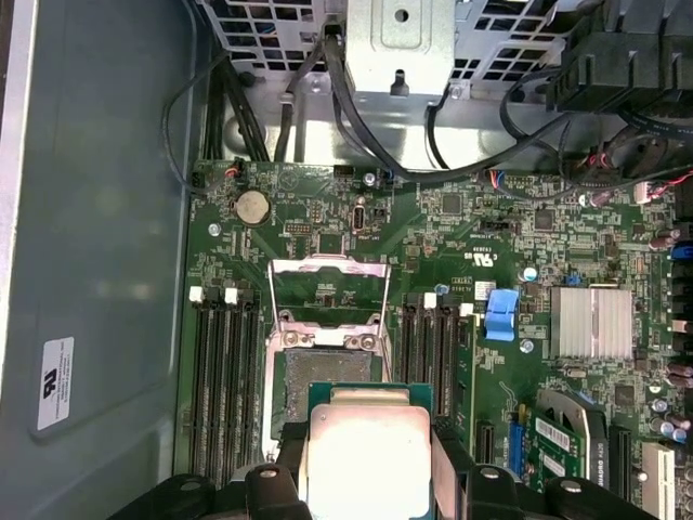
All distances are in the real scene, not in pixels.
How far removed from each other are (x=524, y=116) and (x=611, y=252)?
10.5 centimetres

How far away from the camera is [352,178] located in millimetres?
268

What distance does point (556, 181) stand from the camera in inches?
10.56

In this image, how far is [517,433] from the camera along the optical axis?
249mm

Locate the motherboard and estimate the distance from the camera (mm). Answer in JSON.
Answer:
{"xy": [520, 249], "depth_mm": 266}

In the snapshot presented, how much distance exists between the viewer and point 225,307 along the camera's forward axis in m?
0.257

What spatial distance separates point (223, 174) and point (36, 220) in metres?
0.126

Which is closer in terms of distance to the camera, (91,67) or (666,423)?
(91,67)

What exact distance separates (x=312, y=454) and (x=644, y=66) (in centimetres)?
22.1

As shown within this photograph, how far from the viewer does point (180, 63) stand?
0.246m

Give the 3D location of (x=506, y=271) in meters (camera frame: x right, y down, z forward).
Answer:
(0.100, 0.004, 0.265)

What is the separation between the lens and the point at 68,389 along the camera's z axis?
157 millimetres

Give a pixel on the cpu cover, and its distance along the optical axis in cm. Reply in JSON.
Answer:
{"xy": [327, 263], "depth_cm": 25.7}

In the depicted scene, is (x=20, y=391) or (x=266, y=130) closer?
(x=20, y=391)

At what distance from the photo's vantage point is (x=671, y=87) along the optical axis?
197 mm

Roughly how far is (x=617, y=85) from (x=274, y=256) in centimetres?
19.8

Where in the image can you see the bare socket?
(309,374)

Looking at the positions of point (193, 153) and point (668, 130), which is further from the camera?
point (193, 153)

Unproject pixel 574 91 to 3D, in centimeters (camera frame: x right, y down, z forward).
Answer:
(11.0, -8.3, 20.3)

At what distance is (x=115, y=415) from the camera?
0.193 m
